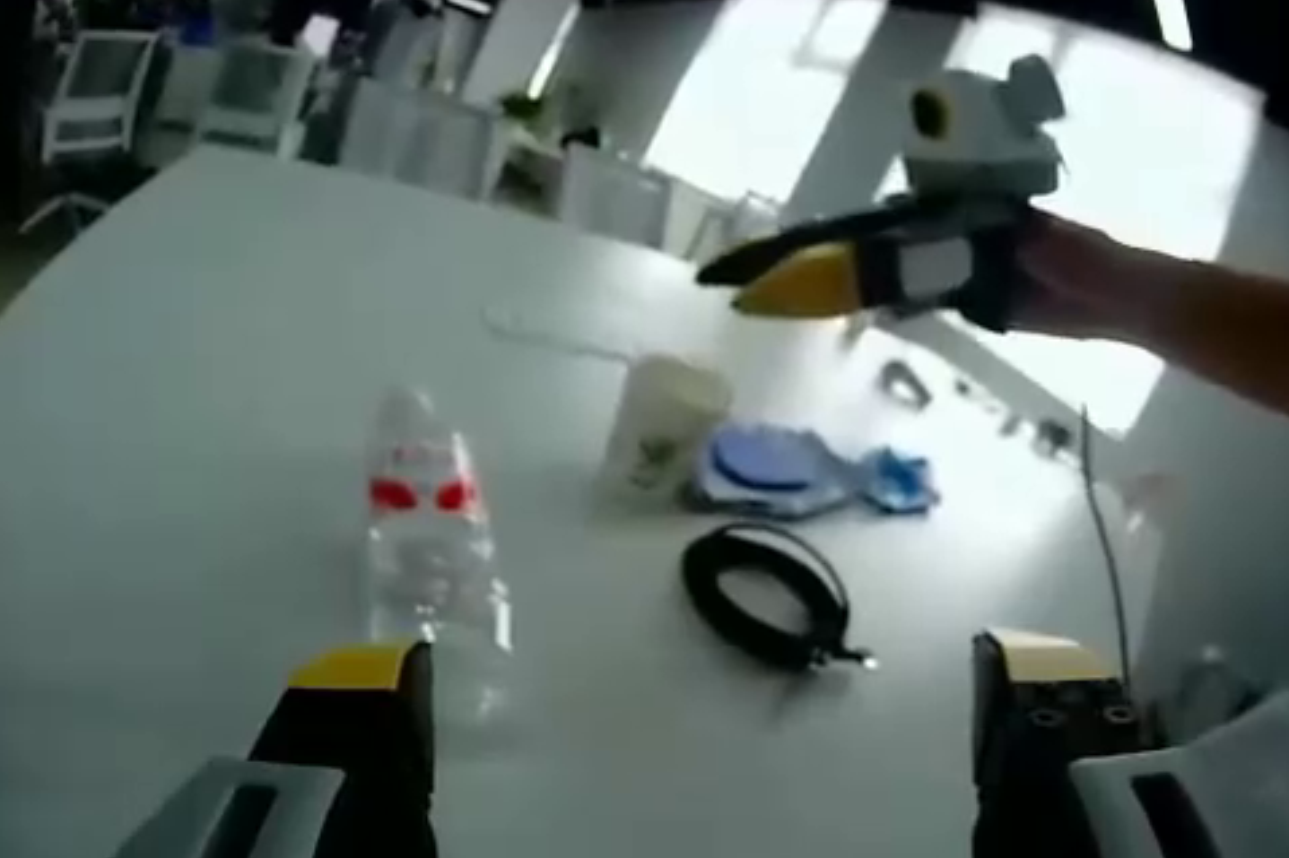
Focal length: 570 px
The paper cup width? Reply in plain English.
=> I'd say 5.6 cm.
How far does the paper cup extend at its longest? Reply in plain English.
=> 9.4 cm or so.
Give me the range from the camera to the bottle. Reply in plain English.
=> Depth: 17.4 cm.
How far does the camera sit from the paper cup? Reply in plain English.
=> Depth: 33.7 cm.
